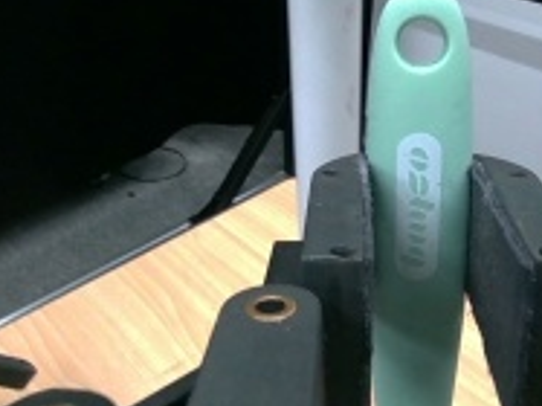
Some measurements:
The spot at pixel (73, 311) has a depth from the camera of 62.2 cm.
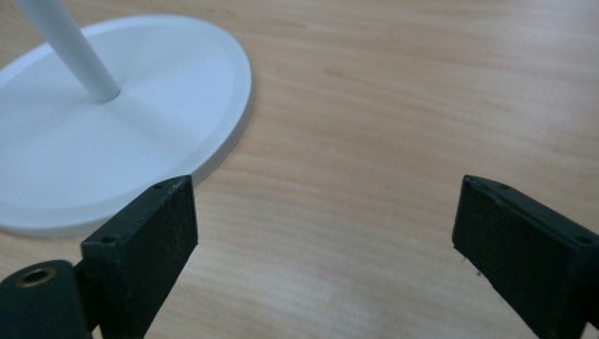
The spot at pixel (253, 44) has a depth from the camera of 26.5 cm.
